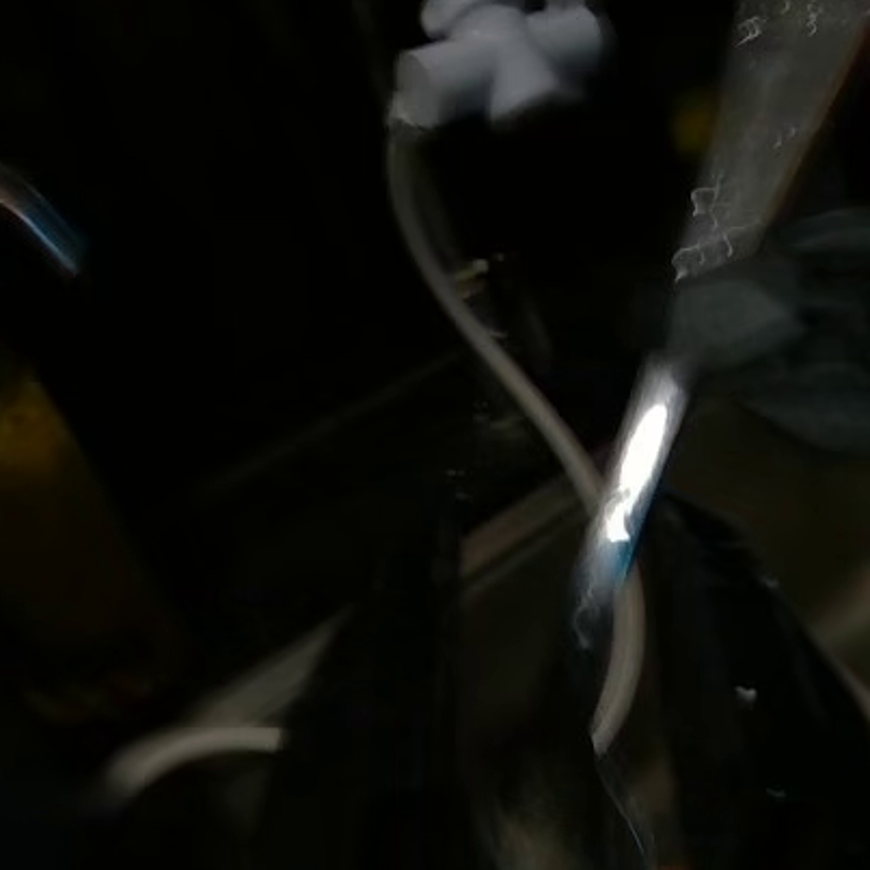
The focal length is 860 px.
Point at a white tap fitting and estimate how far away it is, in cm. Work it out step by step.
Location: (501, 61)
Edge pixels: (429, 35), (588, 75)
Apparent size = √((588 - 429)² + (75 - 35)²) = 164 px
Actual size ≈ 6.8 cm
Depth = focal length · actual size / apparent size = 860 · 6.8 / 164 = 35.7 cm
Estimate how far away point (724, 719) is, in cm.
7.3
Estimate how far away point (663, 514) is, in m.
0.097
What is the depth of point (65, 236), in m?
0.248
